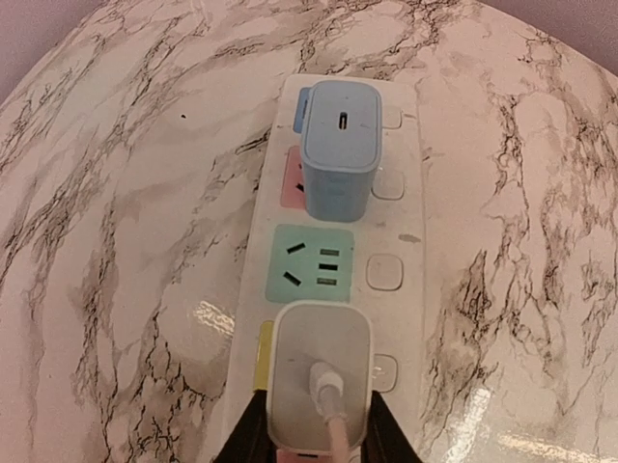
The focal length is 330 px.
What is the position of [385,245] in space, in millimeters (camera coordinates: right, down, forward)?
(30, 3, 138)

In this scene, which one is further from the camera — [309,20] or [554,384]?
[309,20]

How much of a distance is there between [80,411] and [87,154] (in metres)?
0.176

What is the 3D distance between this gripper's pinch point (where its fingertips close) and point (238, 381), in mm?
44

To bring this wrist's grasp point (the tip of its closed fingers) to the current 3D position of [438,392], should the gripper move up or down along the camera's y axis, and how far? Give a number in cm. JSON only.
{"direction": "down", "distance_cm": 2.3}

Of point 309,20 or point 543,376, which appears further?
point 309,20

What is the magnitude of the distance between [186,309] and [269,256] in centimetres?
6.0

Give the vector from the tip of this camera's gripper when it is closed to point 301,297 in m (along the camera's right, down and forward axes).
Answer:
(-0.006, -0.029, 0.037)

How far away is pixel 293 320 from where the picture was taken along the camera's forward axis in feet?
0.281

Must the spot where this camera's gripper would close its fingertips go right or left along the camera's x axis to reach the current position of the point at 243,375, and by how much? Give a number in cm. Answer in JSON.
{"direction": "left", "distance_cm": 3.0}

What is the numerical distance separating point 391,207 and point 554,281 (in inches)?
4.60

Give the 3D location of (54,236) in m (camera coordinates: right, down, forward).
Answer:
(-0.178, -0.001, 0.174)

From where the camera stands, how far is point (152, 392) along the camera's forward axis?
14.3 centimetres

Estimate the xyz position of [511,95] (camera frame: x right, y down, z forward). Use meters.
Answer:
(0.156, -0.114, 0.210)

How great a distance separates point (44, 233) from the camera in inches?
6.91

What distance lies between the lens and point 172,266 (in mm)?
167

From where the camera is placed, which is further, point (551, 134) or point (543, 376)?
point (551, 134)

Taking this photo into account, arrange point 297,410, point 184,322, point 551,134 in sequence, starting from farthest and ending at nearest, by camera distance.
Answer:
point 551,134 → point 184,322 → point 297,410

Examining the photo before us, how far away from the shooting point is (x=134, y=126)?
0.665ft

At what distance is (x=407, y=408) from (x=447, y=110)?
0.187 m

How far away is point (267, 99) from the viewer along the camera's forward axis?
0.675 feet

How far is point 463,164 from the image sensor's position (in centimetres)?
18.6

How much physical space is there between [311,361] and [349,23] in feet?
0.881

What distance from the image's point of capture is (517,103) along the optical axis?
207mm

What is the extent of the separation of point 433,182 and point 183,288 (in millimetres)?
152

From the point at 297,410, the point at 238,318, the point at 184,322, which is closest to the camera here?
the point at 297,410

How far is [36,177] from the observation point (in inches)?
7.60
